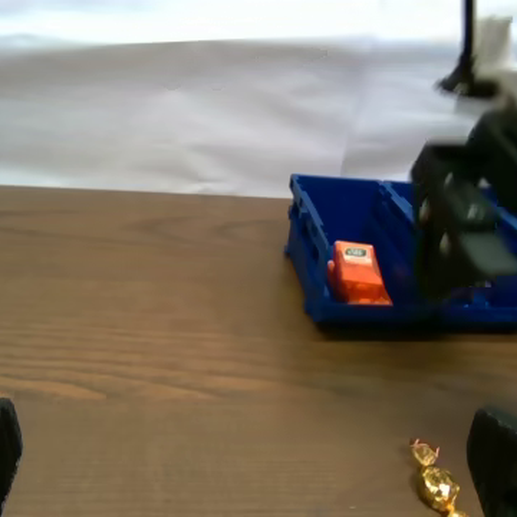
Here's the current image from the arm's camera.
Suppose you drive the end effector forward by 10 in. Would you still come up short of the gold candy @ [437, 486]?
no

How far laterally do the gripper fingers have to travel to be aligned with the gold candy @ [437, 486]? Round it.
11 cm right

